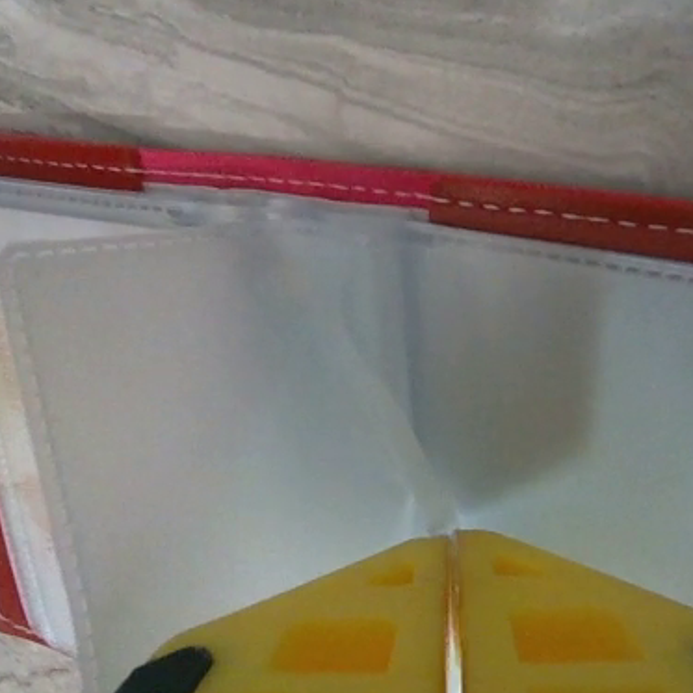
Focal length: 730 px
The side offset from the fingertips to the card holder located at (656, 418) works out to 0.9 inches right.
Looking through the camera, the card holder located at (656, 418) is about 3.4 inches away.
